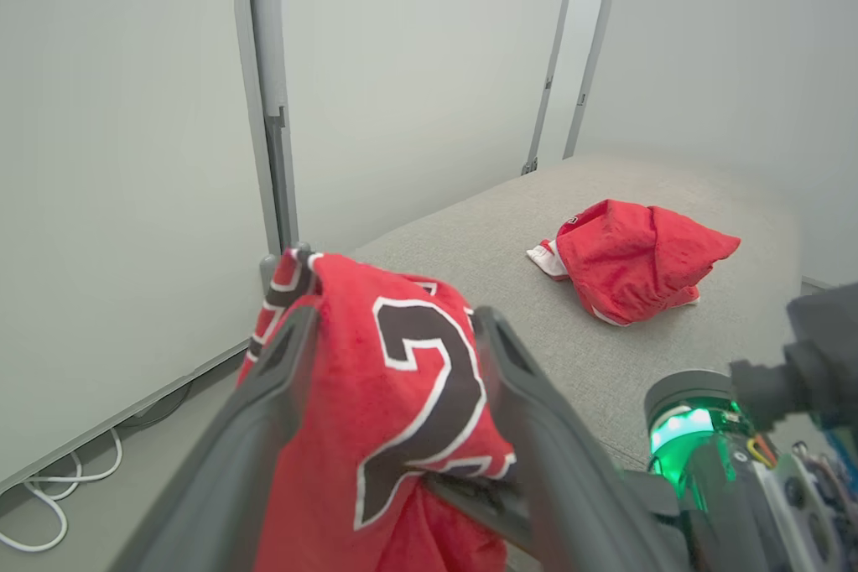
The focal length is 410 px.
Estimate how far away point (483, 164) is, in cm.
130.7
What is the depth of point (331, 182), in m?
0.842
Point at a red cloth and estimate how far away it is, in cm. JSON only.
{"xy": [638, 254], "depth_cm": 41.2}
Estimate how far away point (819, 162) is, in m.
1.028
